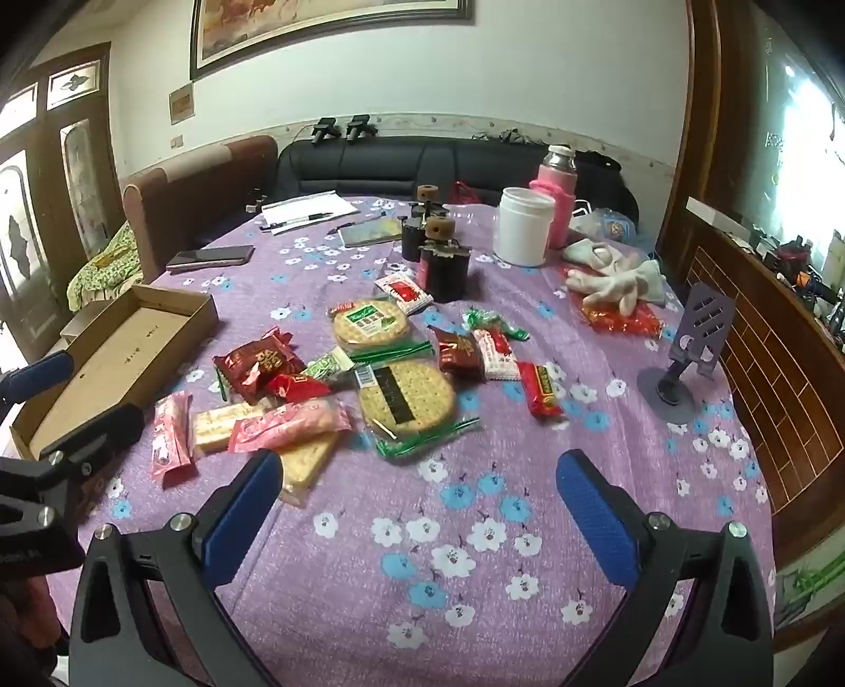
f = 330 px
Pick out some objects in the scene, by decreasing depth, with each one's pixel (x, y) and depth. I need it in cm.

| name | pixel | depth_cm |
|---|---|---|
| pink thermos bottle | [556, 178] | 44.4 |
| white glove | [602, 257] | 42.4 |
| white plastic container | [525, 216] | 41.2 |
| black smartphone | [184, 261] | 41.0 |
| white glove | [622, 290] | 36.9 |
| green candy wrapper | [475, 318] | 31.9 |
| dark red snack bag | [501, 345] | 30.3 |
| round cracker package | [371, 330] | 29.9 |
| dark red snack bag | [459, 355] | 27.0 |
| green candy wrapper | [336, 361] | 26.2 |
| dark red snack bag | [541, 400] | 25.3 |
| dark red snack bag | [247, 368] | 23.9 |
| round cracker package | [409, 406] | 23.9 |
| dark red snack bag | [297, 388] | 23.7 |
| pink snack package | [285, 425] | 20.7 |
| pink snack package | [170, 451] | 19.4 |

